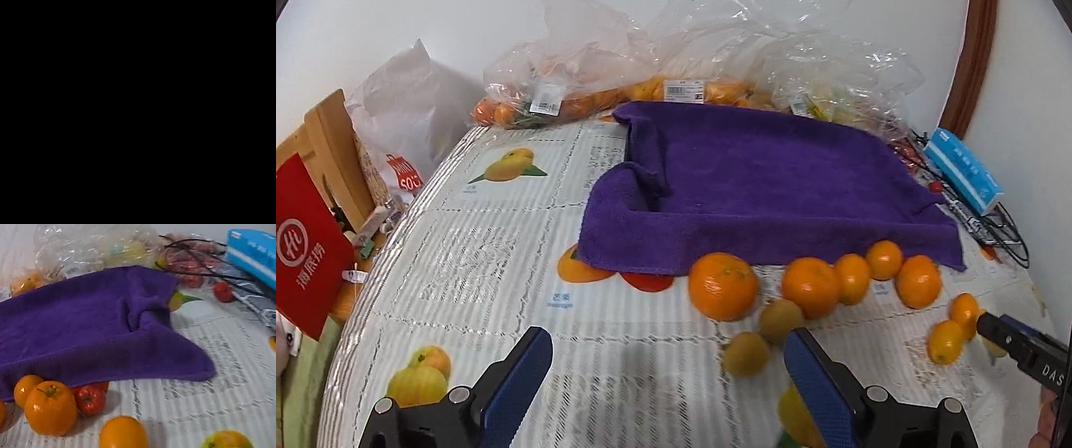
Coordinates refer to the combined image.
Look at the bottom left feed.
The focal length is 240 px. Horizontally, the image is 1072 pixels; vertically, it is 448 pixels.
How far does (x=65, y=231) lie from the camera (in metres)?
0.339

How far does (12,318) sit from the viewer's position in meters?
0.368

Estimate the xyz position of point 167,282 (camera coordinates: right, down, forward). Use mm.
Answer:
(41, -77, 333)

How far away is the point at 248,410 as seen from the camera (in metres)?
0.165

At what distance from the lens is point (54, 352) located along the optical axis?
20.2 cm

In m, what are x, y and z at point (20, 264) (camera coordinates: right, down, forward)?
(-0.215, -0.150, 0.403)

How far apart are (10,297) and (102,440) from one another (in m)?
0.399

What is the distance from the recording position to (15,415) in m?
0.199

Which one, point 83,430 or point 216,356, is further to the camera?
point 216,356

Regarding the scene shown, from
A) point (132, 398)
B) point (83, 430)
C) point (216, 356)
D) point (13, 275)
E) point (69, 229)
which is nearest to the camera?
point (83, 430)

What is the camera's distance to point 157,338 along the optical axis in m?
0.198

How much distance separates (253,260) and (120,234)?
0.195 metres

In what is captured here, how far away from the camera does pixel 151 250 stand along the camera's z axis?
1.134ft

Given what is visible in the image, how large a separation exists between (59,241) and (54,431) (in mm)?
310

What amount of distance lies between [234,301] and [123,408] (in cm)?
21.9

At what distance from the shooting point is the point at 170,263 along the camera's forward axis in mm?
366

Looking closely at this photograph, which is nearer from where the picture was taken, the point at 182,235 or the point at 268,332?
the point at 268,332
